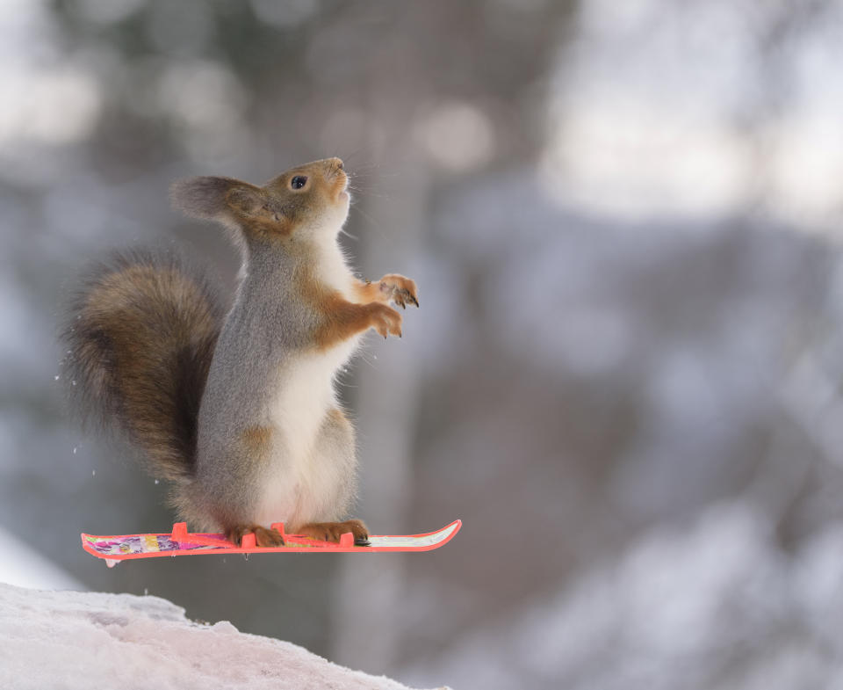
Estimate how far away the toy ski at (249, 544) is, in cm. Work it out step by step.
Edges: (83, 546), (459, 529)
Real size ≈ 18.5 cm
Size in pixels = sqrt((459 - 83)^2 + (546 - 529)^2) = 376 px
Focal length ≈ 8980 px
Depth = focal length * real size / size in pixels = 8980 * 18.5 / 376 = 441.8 cm
